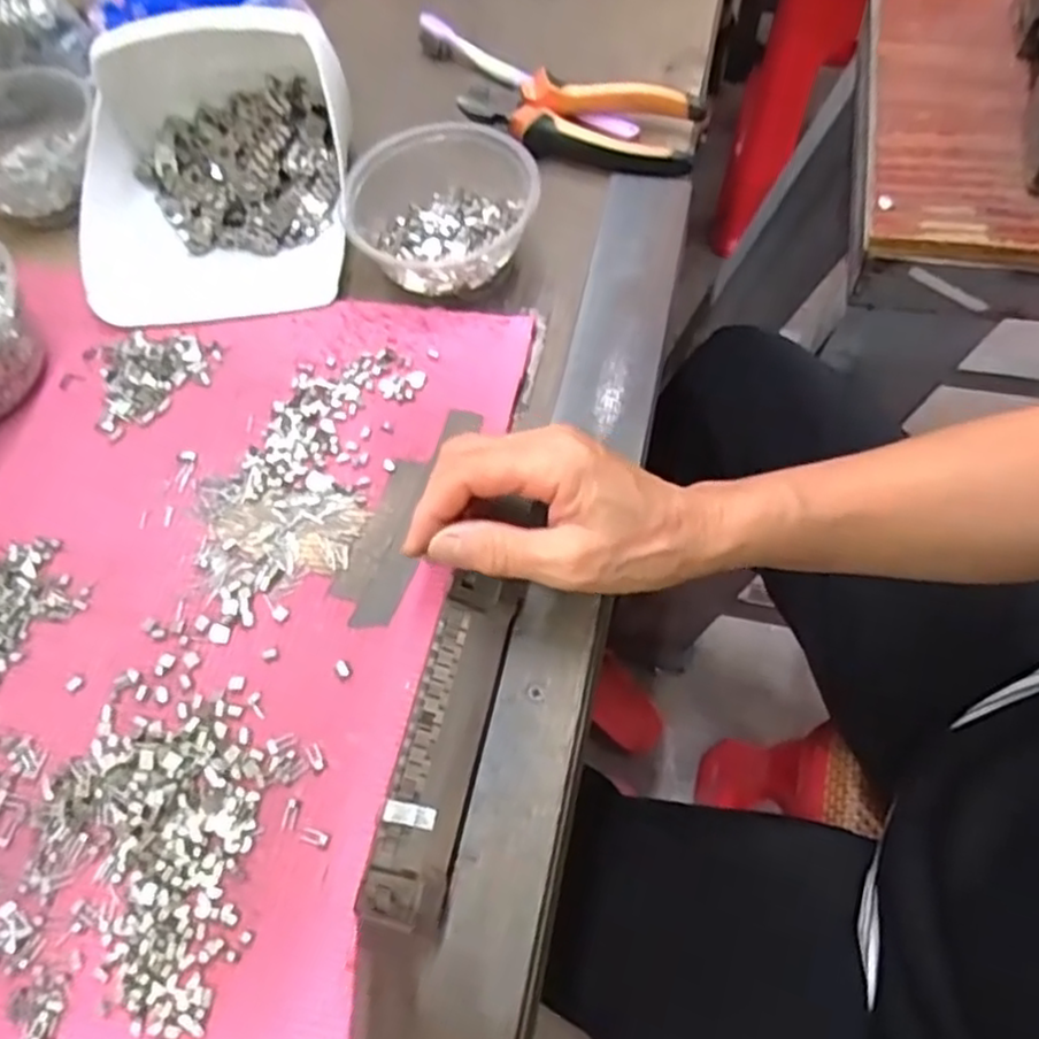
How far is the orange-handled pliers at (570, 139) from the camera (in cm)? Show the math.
Edges: (469, 92), (698, 123)
True size across the line of sight ≈ 14.6 cm
Size in pixels = √((698 - 469)² + (123 - 92)²) = 231 px
Focal length ≈ 800 px
Distance from the camera = focal length · true size / size in pixels = 800 · 14.6 / 231 = 50.6 cm
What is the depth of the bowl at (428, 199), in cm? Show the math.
Edges: (340, 209), (536, 209)
True size across the line of sight ≈ 11.2 cm
Size in pixels = 536 - 340 = 196 px
Distance from the camera = focal length · true size / size in pixels = 800 · 11.2 / 196 = 45.7 cm
